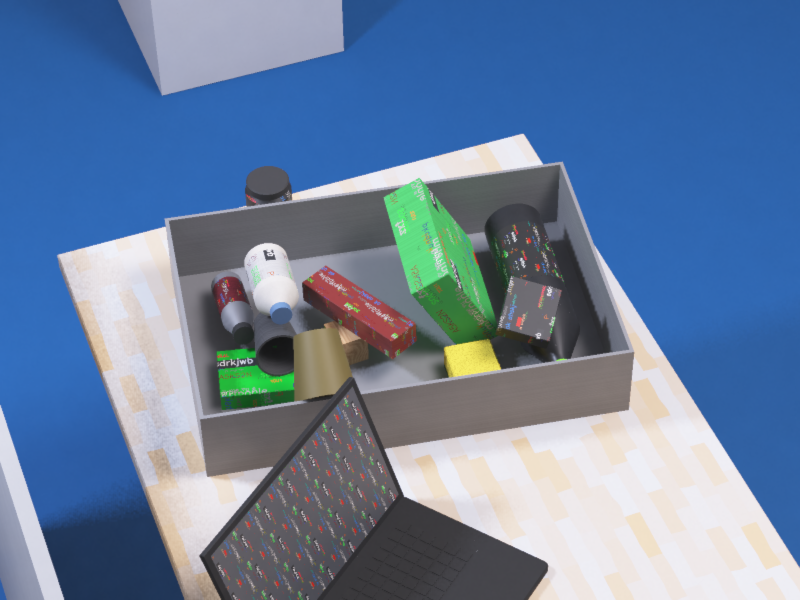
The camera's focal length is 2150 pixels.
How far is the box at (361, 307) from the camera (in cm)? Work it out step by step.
Real size ≈ 5.7 cm
Edge pixels: (348, 328), (370, 294)
Size in the image = √((370 − 348)² + (328 − 294)²) = 40 px
Distance = focal length × real size / size in the image = 2150 × 5.7 / 40 = 306.4 cm
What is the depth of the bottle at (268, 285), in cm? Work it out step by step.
Real size ≈ 6.2 cm
Edge pixels: (251, 290), (293, 278)
Size in the image = √((293 − 251)² + (290 − 278)²) = 44 px
Distance = focal length × real size / size in the image = 2150 × 6.2 / 44 = 303.0 cm
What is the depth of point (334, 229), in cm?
322.3
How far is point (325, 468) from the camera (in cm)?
277.2
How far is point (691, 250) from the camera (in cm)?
415.5
